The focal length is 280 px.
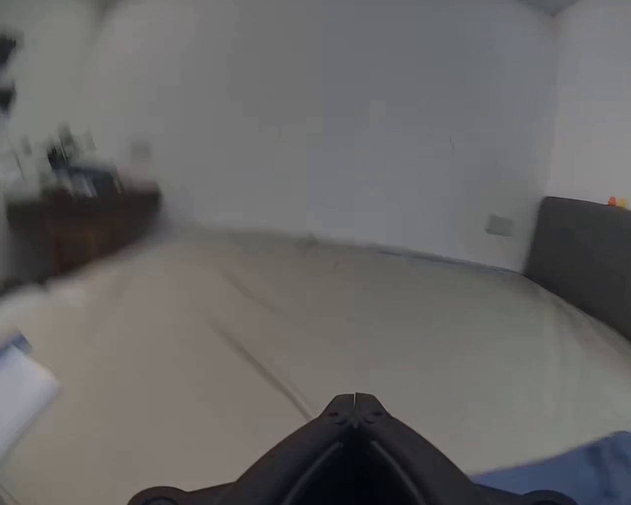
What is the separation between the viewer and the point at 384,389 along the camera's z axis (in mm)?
435

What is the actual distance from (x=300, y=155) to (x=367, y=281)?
79.5cm

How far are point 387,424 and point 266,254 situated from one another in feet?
3.67

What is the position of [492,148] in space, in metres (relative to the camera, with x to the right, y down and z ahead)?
(0.944, -0.595, 1.272)

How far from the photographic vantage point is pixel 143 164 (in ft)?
5.03

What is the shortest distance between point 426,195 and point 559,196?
86.0 centimetres

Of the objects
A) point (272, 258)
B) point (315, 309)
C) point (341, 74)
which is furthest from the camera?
point (341, 74)

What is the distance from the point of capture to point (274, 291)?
811mm

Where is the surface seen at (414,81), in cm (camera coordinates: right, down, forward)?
(48.9, -91.4, 125.4)

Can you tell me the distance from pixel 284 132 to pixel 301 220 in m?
0.47

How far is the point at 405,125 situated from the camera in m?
1.32

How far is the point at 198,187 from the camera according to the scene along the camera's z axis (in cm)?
152.3

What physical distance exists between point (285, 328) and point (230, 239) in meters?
0.83

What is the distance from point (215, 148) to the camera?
1.46m

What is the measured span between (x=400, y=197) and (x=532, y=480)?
134.2 cm

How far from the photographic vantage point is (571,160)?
3.637ft

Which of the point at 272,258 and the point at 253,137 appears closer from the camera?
the point at 272,258

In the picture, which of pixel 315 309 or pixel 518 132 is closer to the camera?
pixel 315 309

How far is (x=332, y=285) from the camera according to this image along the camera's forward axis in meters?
0.90

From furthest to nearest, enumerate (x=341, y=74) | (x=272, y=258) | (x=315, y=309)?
(x=341, y=74) → (x=272, y=258) → (x=315, y=309)

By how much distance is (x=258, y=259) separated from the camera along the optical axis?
109.6cm

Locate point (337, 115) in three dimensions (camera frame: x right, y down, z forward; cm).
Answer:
(9.5, -70.8, 134.8)

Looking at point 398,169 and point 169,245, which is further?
point 398,169
